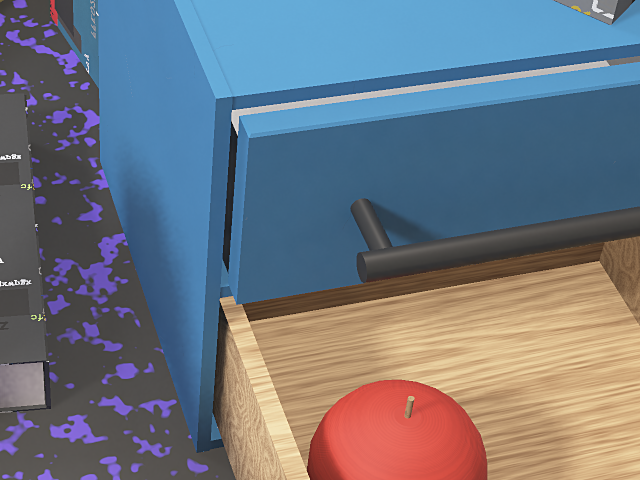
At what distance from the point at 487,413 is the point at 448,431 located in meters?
0.093

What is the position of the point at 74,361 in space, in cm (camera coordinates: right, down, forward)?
(-10.8, 5.4, 67.9)

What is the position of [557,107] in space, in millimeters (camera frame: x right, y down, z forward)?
(86, -48, 556)

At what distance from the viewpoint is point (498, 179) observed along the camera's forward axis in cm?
57.2

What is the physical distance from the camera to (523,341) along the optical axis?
2.297 ft

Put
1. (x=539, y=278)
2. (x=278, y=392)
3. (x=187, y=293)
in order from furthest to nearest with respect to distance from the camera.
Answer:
(x=539, y=278) → (x=278, y=392) → (x=187, y=293)

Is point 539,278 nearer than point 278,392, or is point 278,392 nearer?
point 278,392

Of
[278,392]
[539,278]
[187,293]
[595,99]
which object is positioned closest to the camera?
[595,99]

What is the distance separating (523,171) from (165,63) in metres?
0.142

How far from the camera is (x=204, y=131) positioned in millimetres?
542

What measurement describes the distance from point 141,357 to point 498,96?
8.81 inches

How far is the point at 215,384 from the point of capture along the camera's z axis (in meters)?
0.643

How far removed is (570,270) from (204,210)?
0.240 metres

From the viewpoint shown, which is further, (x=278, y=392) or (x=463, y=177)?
(x=278, y=392)

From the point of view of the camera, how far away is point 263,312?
0.692 meters

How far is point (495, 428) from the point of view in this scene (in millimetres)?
662

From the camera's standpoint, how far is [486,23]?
564 mm

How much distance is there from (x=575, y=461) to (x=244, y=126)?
0.228 metres

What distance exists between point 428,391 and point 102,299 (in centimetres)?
18.5

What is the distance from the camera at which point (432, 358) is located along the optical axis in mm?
688

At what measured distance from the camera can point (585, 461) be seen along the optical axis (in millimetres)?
653

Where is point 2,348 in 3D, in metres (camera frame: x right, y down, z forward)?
(-0.132, 0.045, 0.640)
